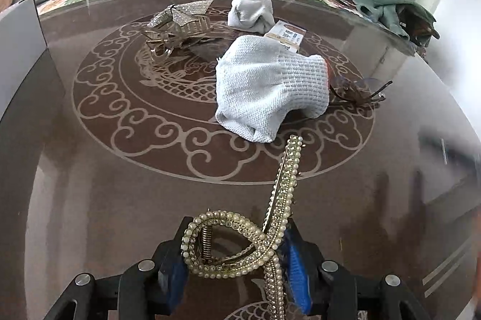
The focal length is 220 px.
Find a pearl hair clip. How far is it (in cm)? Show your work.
Position in the image: (266, 240)
Edge pixels: (188, 227), (283, 236)
Size in the image = sqrt((283 - 188)^2 + (236 - 227)^2) = 95 px
Real size: about 4.2 cm
Depth = focal length * real size / size in the image = 220 * 4.2 / 95 = 9.7 cm
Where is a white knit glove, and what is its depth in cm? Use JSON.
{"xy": [264, 81], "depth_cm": 14.5}
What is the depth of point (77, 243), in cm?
10.9
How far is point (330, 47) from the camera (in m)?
0.288
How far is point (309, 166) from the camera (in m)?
0.163
